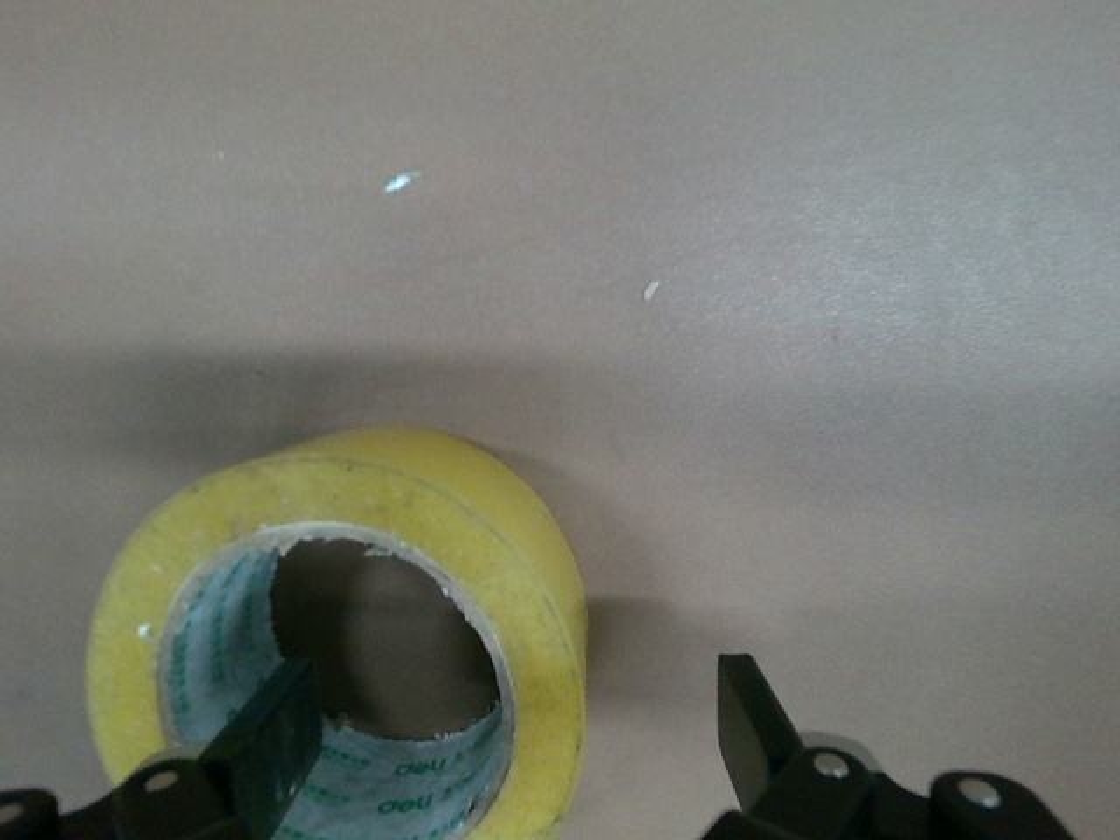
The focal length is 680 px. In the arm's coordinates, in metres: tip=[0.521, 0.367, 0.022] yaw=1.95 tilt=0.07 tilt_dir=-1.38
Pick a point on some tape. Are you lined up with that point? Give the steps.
Tape: pixel (184, 646)
Going straight down, the gripper lands at: (519, 669)
Offset right in the image ~ -0.068 m
Offset up in the image ~ 0.016 m
Image right, in the arm's axes = (cos(yaw), sin(yaw)) = (cos(1.95), sin(1.95)) = (-0.370, 0.929)
Image up, in the arm's axes = (-sin(yaw), cos(yaw)) = (-0.929, -0.370)
Move = offset right * image right + offset up * image up = -0.068 * (-0.370, 0.929) + 0.016 * (-0.929, -0.370) = (0.010, -0.069) m
Goal = tip + move = (0.521, 0.367) + (0.010, -0.069) = (0.531, 0.298) m
Length of the move = sqrt(0.010**2 + (-0.069)**2) = 0.070 m
Lined up (within 0.02 m)? 0.070 >= 0.02, so no
